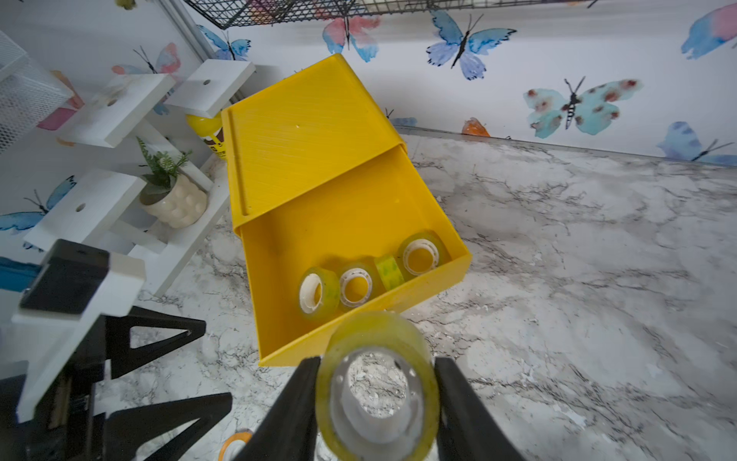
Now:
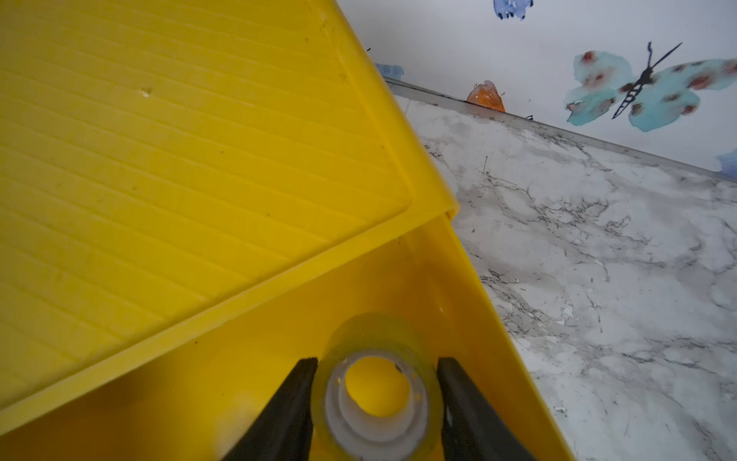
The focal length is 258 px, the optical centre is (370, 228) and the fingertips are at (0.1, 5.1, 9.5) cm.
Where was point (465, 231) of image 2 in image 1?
[460, 211]
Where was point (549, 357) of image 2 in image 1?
[523, 286]
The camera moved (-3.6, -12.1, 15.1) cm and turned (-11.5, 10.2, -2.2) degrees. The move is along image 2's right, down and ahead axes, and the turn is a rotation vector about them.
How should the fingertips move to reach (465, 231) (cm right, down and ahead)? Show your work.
Match in image 1: (460, 211)
Lens distortion: small
With the camera's turn undone = (460, 211) rotated by (11.5, -10.2, 2.2) degrees = (414, 162)
Shift in y = 162 - 231 = -69 px
Pixels from centre = 162 - 228 = -66 px
Depth = (focal length * move down - pixels from centre * move ahead) / shift = (258 * (-12.1) - (-66) * 15.1) / (-69) = (-3121.8 - (-996.6)) / (-69) = -2125.2 / (-69) = 30.8 cm
Right of the camera = (x - centre x) * depth / focal length = (465 - 370) * 30.8 / 258 = 11.3 cm
Down from the camera = (y - centre y) * depth / focal length = (231 - 228) * 30.8 / 258 = 0.4 cm
From the fingertips = (right, down, depth) - fingertips = (11.3, 0.4, 30.8) - (0.1, 5.1, 9.5) = (11.2, -4.7, 21.3) cm
Between the fingers? no
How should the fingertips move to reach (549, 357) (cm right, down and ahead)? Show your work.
Match in image 1: (523, 286)
Lens distortion: small
With the camera's turn undone = (523, 286) rotated by (11.5, -10.2, 2.2) degrees = (462, 235)
Shift in y = 235 - 357 = -122 px
Pixels from centre = 235 - 228 = 7 px
Depth = (focal length * move down - pixels from centre * move ahead) / shift = (258 * (-12.1) - 7 * 15.1) / (-122) = (-3121.8 - 105.7) / (-122) = -3227.5 / (-122) = 26.5 cm
Right of the camera: about 18.4 cm
Down from the camera: about 12.3 cm
From the fingertips = (right, down, depth) - fingertips = (18.4, 12.3, 26.5) - (0.1, 5.1, 9.5) = (18.3, 7.2, 17.0) cm
Between the fingers? no
